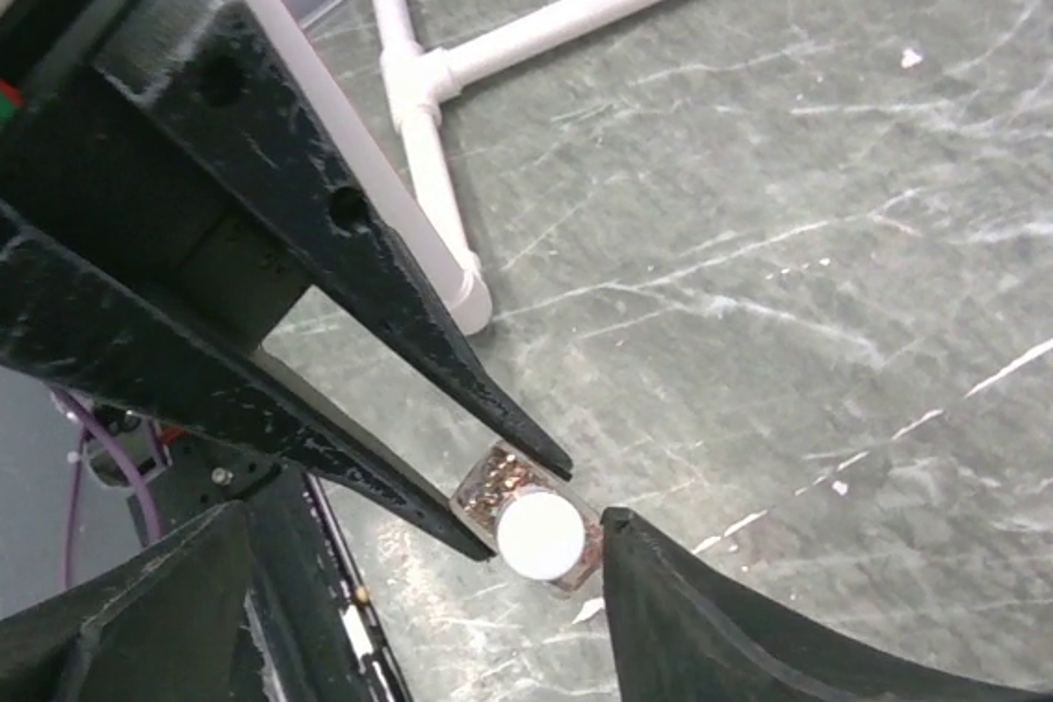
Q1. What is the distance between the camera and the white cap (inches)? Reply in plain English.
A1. It's 5.6 inches away.

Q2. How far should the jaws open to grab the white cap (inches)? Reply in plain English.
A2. Close to 0.6 inches.

